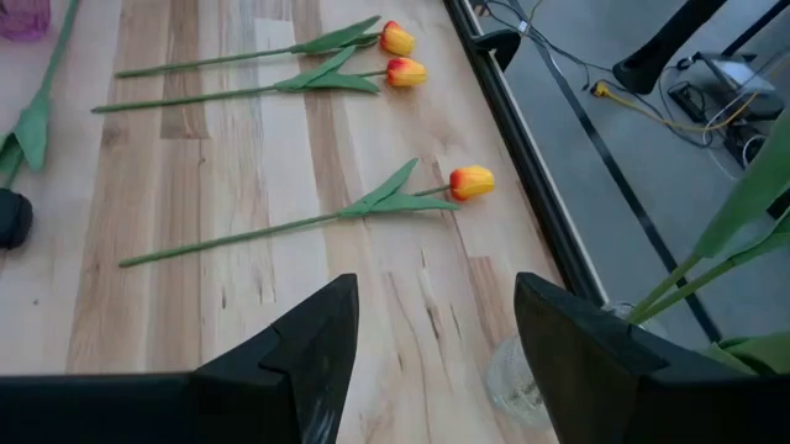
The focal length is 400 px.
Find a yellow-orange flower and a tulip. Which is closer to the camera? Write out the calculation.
Yellow-orange flower: pixel (473, 183), depth ≈ 39.1 cm
Tulip: pixel (407, 73), depth ≈ 45.3 cm
Compare the depths: 39.1 < 45.3
Closer: yellow-orange flower
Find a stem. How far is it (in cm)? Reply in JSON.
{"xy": [693, 259], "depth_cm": 19.4}
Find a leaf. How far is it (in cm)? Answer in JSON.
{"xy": [330, 41], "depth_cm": 45.9}
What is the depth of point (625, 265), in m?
1.621
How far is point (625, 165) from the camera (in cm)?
196.1
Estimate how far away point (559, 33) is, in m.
2.434
